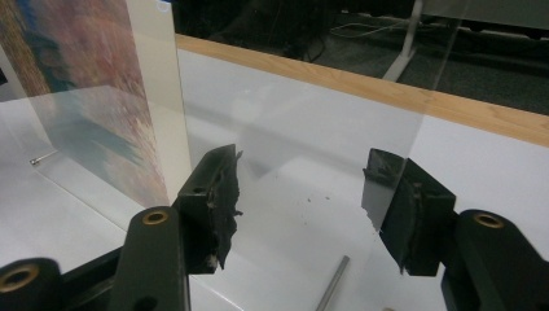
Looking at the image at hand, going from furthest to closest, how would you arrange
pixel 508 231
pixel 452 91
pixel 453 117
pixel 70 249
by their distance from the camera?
pixel 452 91 → pixel 453 117 → pixel 70 249 → pixel 508 231

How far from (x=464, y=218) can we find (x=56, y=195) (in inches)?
13.08

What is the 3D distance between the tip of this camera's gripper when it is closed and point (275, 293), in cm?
12.3

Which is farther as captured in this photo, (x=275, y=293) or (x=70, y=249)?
(x=70, y=249)

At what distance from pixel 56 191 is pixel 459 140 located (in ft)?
1.329

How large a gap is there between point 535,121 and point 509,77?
147.4 cm

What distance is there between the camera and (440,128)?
29.4 cm

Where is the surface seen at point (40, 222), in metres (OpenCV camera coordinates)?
(-0.211, 0.061, 0.253)

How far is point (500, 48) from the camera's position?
159.9 centimetres

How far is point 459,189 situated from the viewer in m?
0.242

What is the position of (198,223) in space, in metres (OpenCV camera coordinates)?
(-0.020, 0.018, 0.075)

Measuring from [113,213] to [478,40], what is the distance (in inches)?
83.12

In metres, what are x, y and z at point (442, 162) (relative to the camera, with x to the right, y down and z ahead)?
(0.158, 0.007, 0.264)

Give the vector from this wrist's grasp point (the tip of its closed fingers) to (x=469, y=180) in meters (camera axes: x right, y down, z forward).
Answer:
(0.164, 0.016, 0.135)

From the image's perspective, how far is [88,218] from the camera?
25.2cm

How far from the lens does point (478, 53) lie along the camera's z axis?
1595mm

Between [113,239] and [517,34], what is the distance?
7.280 ft

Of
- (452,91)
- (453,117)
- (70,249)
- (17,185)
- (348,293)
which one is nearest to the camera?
(348,293)

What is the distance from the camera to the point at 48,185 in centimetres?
28.2

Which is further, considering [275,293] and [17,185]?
[17,185]

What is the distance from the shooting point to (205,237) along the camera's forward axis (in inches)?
3.00

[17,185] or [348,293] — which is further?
[17,185]

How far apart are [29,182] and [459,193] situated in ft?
1.358

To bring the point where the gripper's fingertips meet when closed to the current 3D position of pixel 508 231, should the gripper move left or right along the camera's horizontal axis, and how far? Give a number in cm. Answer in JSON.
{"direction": "right", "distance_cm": 4.4}

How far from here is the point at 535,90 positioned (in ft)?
4.396

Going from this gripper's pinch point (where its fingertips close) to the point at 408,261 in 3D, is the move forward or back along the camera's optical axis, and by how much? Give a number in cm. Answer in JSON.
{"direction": "back", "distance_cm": 3.6}

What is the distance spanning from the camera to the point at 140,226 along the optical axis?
0.066m
